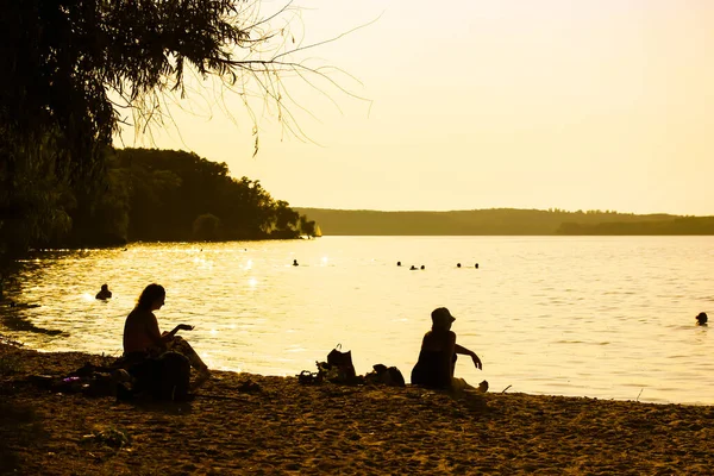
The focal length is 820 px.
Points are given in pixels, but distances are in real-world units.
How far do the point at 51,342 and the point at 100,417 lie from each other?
14.1m

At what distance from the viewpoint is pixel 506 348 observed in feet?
84.7

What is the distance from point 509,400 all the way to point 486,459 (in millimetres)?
3820

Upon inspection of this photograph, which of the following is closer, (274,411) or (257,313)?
(274,411)

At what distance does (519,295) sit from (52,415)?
151 feet

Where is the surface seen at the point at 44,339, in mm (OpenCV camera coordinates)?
(-8659, 2821, 22812)

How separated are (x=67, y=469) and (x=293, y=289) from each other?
4759 centimetres

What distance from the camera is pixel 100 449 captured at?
25.7ft

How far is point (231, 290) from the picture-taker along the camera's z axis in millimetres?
51062

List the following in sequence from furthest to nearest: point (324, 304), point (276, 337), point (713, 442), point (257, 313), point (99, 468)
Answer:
1. point (324, 304)
2. point (257, 313)
3. point (276, 337)
4. point (713, 442)
5. point (99, 468)

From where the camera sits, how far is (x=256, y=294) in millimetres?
48656

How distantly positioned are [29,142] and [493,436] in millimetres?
6103

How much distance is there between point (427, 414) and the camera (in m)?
10.5

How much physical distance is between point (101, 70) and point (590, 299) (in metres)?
45.9

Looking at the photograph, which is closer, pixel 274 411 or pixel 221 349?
pixel 274 411

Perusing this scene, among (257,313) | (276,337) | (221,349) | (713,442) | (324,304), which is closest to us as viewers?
(713,442)

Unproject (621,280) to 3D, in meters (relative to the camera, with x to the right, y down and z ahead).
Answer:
(23.39, 3.73, 72.69)

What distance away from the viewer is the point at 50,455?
7422mm

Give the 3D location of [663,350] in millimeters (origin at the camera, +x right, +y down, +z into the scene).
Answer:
(9588, 3519, 25750)

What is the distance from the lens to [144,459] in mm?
7645

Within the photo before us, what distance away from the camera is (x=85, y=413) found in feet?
30.8

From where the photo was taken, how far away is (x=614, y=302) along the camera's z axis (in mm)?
47375

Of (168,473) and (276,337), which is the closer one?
(168,473)
